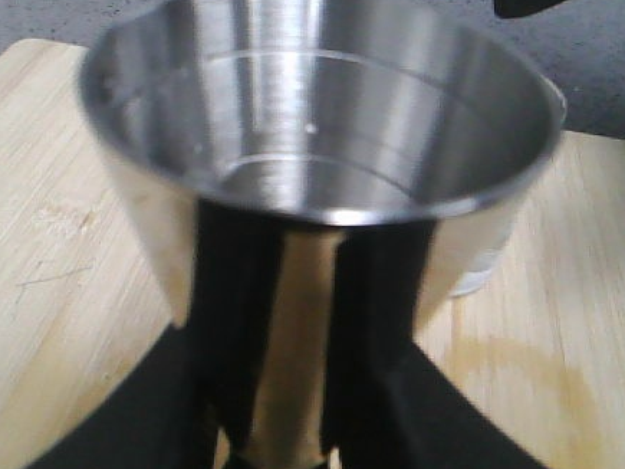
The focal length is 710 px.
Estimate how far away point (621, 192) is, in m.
0.259
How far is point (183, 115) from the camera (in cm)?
8.6
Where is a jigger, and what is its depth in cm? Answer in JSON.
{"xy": [318, 147], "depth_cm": 9.2}
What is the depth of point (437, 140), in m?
0.085
